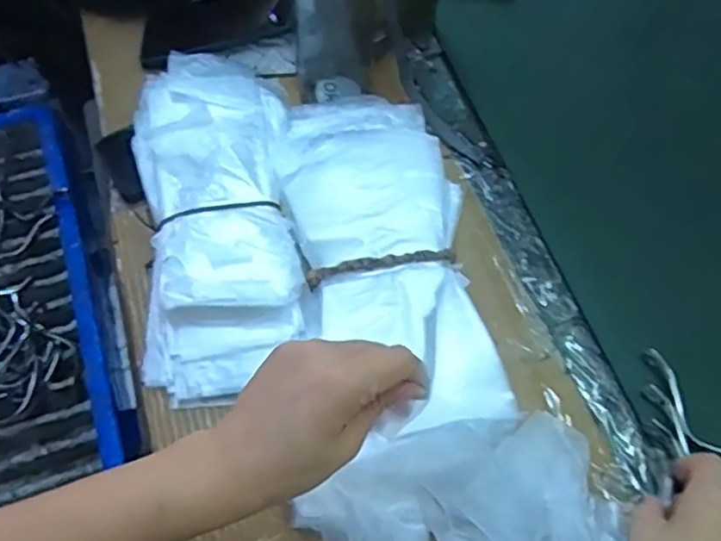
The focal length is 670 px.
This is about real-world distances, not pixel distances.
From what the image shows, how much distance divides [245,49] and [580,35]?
0.357 metres

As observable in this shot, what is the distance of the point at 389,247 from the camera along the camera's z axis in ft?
1.711

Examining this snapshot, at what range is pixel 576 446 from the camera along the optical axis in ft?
1.488

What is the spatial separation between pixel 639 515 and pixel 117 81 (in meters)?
0.634

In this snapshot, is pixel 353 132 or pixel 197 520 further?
pixel 353 132

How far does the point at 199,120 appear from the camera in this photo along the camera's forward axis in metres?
0.566

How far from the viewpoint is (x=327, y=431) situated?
0.347m

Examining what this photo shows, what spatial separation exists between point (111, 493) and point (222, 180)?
0.946ft

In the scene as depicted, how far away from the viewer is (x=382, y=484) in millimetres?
448

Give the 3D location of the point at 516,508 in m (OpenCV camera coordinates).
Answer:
(0.096, 0.147, 0.406)

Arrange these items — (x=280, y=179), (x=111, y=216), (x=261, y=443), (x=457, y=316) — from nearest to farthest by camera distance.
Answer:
1. (x=261, y=443)
2. (x=457, y=316)
3. (x=280, y=179)
4. (x=111, y=216)

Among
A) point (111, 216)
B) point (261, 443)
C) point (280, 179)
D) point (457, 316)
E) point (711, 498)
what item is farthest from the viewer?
point (111, 216)

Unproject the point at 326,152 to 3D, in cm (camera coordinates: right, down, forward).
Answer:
(-2.8, -10.0, 56.7)

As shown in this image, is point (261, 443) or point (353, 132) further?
point (353, 132)

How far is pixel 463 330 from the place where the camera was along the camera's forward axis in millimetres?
493

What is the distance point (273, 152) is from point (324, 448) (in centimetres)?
31.2

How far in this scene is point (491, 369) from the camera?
488 millimetres

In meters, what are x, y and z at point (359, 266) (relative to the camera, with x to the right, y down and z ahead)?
(0.000, -0.003, 0.518)

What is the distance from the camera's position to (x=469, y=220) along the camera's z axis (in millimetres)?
591

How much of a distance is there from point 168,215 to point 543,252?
32.2cm

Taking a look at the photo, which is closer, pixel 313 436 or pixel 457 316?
pixel 313 436

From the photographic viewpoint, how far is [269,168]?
0.575 meters

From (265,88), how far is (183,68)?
73 millimetres
